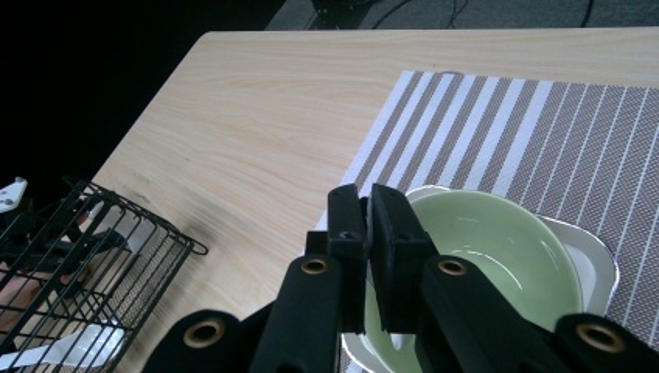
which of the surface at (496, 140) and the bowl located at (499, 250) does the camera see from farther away It would be the surface at (496, 140).
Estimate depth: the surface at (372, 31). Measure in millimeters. Roughly 446 millimeters.
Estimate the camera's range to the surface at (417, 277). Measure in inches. The surface at (417, 277) sits about 3 inches away.
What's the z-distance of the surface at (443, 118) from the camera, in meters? Looks like 0.33 meters.
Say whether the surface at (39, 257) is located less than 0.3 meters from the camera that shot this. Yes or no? No
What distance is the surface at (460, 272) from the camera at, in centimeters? 7 centimeters, roughly.
